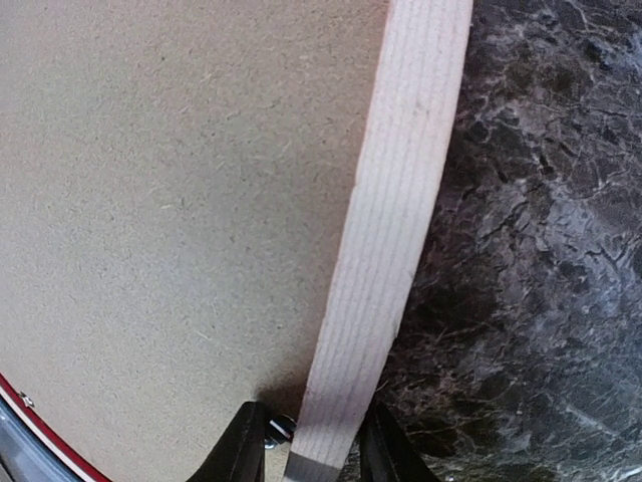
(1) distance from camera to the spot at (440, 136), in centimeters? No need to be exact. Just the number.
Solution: 6
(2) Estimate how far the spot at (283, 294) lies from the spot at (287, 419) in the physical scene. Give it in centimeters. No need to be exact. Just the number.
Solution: 4
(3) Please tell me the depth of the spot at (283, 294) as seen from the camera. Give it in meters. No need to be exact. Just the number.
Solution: 0.09
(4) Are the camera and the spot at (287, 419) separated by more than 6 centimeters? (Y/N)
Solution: Y
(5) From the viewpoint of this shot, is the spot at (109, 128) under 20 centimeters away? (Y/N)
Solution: Y
